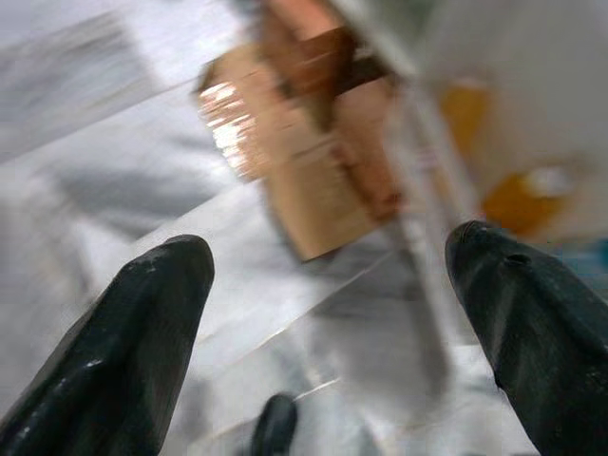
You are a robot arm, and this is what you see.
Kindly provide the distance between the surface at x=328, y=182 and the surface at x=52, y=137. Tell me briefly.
Roughly 25.0 in.
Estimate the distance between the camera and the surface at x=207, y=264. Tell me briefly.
3.9 in from the camera.
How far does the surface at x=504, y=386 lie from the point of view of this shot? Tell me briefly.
About 3.0 in from the camera.
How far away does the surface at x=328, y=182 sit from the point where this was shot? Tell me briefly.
It's roughly 34.5 in from the lens.
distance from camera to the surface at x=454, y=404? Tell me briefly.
Looks like 28.8 in.
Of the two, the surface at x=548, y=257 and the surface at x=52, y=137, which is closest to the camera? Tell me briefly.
It's the surface at x=548, y=257.
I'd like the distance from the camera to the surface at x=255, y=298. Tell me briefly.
It's about 30.4 in away.
